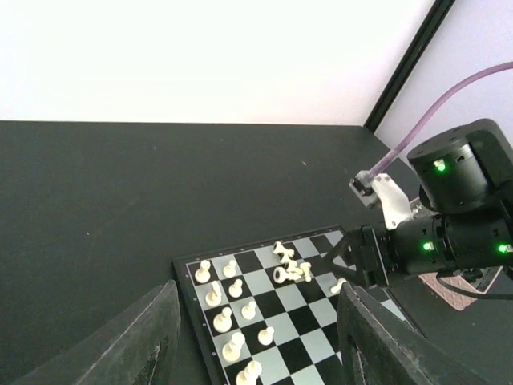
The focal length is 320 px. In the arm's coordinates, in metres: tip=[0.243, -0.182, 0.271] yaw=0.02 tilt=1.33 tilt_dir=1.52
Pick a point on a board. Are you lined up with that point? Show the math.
Board: pixel (301, 356)
Going straight down, the gripper lands: below the image
Gap right in the image ≈ 0.121 m
Gap up in the image ≈ 0.098 m
Image right, in the arm's axes = (cos(yaw), sin(yaw)) = (cos(0.02), sin(0.02)) = (1.000, 0.020)
Image up, in the arm's axes = (-sin(yaw), cos(yaw)) = (-0.020, 1.000)
Move = gap right * image right + gap up * image up = 0.121 * (1.000, 0.020) + 0.098 * (-0.020, 1.000) = (0.119, 0.100) m
Goal = tip + move = (0.243, -0.182) + (0.119, 0.100) = (0.362, -0.082) m
Length of the move = sqrt(0.119^2 + 0.100^2) = 0.155 m
Lined up (within 0.02 m)? 0.155 >= 0.02, so no
